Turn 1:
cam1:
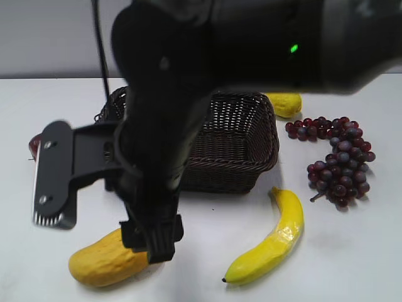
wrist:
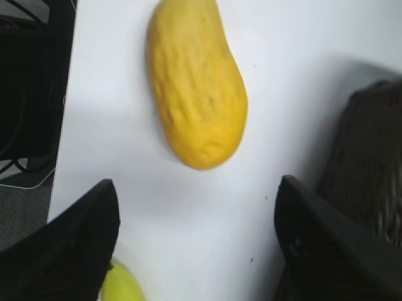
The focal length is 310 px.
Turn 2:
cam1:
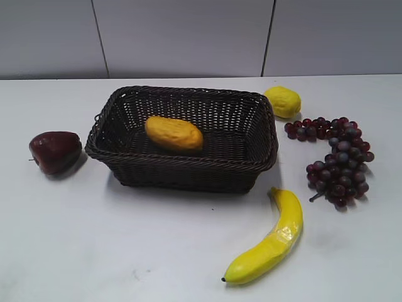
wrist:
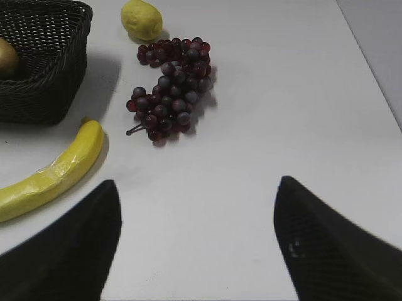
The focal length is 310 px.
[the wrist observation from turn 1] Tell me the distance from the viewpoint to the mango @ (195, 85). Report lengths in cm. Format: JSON {"answer_cm": 17.9}
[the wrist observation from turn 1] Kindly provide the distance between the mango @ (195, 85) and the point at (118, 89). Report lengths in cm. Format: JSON {"answer_cm": 7.2}
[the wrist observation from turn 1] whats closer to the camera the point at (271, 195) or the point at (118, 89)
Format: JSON {"answer": "point at (118, 89)"}
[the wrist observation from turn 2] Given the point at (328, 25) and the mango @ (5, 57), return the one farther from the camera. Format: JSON {"answer": "point at (328, 25)"}
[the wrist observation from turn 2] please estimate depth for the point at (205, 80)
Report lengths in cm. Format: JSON {"answer_cm": 42.3}
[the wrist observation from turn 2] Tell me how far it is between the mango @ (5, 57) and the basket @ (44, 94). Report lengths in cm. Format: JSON {"answer_cm": 13.3}
